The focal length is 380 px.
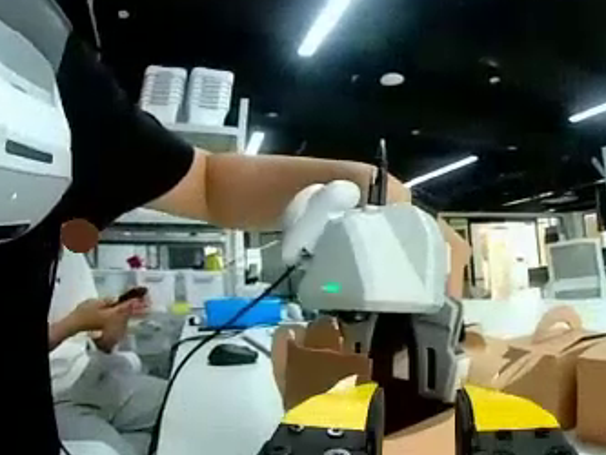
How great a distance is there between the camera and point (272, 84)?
360.5cm

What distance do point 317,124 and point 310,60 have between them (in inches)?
50.23

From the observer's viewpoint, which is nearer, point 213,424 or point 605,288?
point 213,424

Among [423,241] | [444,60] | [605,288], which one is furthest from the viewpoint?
[444,60]

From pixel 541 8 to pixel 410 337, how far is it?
2.89 meters

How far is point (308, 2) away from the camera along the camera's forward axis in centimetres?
242.2

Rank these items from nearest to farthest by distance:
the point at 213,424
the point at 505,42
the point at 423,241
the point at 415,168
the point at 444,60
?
the point at 423,241, the point at 213,424, the point at 505,42, the point at 444,60, the point at 415,168

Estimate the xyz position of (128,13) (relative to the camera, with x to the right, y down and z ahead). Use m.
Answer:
(-1.511, -1.581, 2.475)

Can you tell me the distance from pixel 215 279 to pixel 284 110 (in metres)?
2.38

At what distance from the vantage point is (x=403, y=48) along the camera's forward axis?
9.431ft

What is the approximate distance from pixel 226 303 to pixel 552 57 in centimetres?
319.4

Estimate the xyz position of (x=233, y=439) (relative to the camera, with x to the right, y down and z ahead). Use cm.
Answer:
(-8.8, 22.1, 36.3)

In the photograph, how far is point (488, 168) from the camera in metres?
4.86

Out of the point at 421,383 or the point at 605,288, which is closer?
the point at 421,383

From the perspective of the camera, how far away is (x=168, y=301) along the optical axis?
2.26 meters

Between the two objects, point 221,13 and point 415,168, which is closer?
point 221,13

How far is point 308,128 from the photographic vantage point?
4.53 meters

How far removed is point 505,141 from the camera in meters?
4.38

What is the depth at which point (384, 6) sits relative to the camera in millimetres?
2394

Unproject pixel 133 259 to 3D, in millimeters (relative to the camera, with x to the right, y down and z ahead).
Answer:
(-1834, 342, 3814)

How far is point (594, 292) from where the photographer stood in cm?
209.2

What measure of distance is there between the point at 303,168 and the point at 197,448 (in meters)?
0.31

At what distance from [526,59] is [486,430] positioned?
11.613 ft
